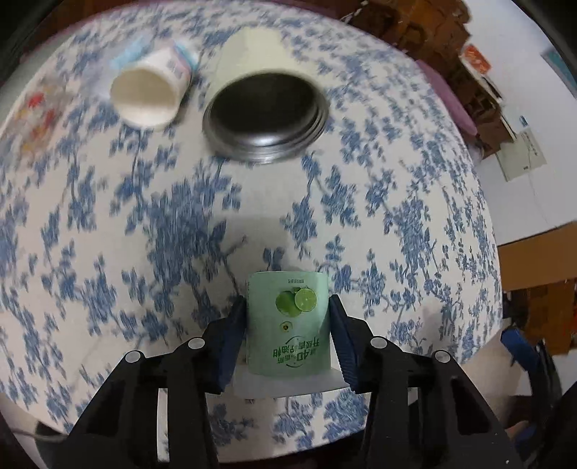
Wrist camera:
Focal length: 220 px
If a sheet slid horizontally across the camera's lens and covered the white paper cup seen at x=147, y=93 before the green paper cup seen at x=287, y=336, which side did it come in from, right or left?
(1) left
(2) right
=> 1
Moving a pointer leftward across the image, is the green paper cup seen at x=287, y=336 reached after the white paper cup seen at x=147, y=93?
(1) yes
(2) no
=> 2
If you pan a magnifier downward starting at the photo's top edge, which of the white paper cup seen at x=147, y=93 or the green paper cup seen at x=287, y=336 does it pass over first?
(1) the green paper cup
(2) the white paper cup
=> 2
Trimming the image from the top edge downward, which of the white paper cup seen at x=147, y=93 or the green paper cup seen at x=287, y=336 stays visible longer?
(1) the white paper cup
(2) the green paper cup
=> 2
